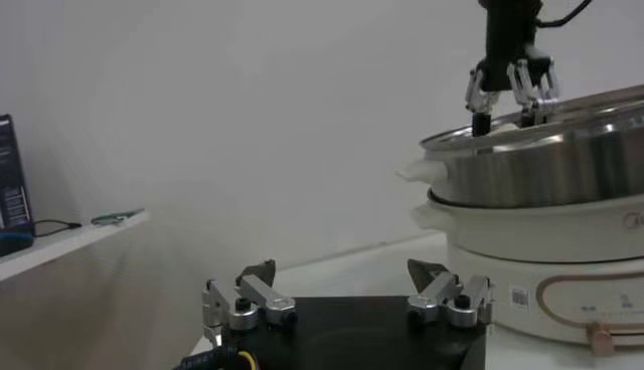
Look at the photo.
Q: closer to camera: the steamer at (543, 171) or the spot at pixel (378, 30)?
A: steamer at (543, 171)
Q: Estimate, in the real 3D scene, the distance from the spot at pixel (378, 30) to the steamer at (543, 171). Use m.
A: 0.490
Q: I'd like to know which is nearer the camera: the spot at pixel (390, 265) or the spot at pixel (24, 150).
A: spot at pixel (390, 265)
